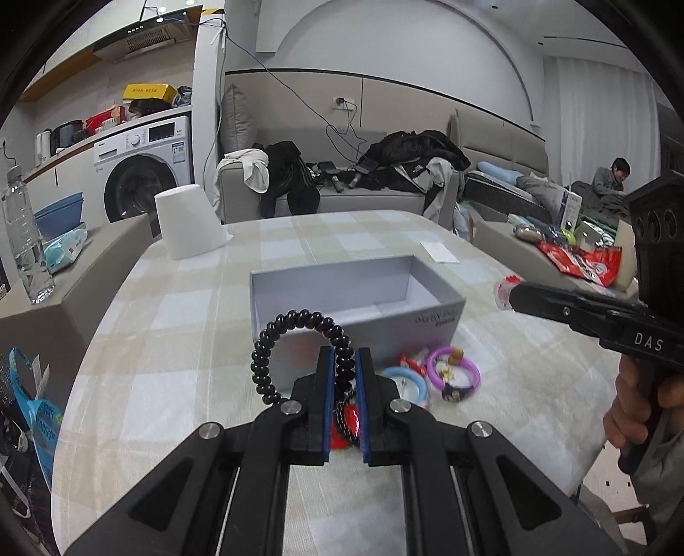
Q: distance from camera to the point at column 393, row 515?
A: 7.9 cm B: 5.2 cm C: 12.0 cm D: 18.2 cm
A: C
Q: I'm trying to figure out how much farther back the point at column 319, row 129 is than the point at column 324, row 368. Any idea?
A: 282.1 cm B: 142.6 cm
A: B
Q: How far are the point at column 324, row 368 and the point at column 452, row 207 from each other?
A: 467.8 cm B: 277.0 cm C: 164.0 cm
A: C
Q: Give an estimate of the distance between the point at column 329, row 185 and the point at column 262, row 318.
A: 122.1 cm B: 244.3 cm
A: A
Q: Find the distance between the point at column 319, row 129 and the point at column 314, row 449.
A: 186.4 cm B: 109.1 cm
A: A
Q: Compute the depth of the point at column 262, row 318 in camera coordinates.
A: 41.7 cm B: 27.0 cm C: 17.5 cm
A: B
Q: How far back from the lens is the point at column 452, row 207?
A: 291.8 cm B: 148.2 cm C: 75.3 cm D: 38.2 cm
A: B
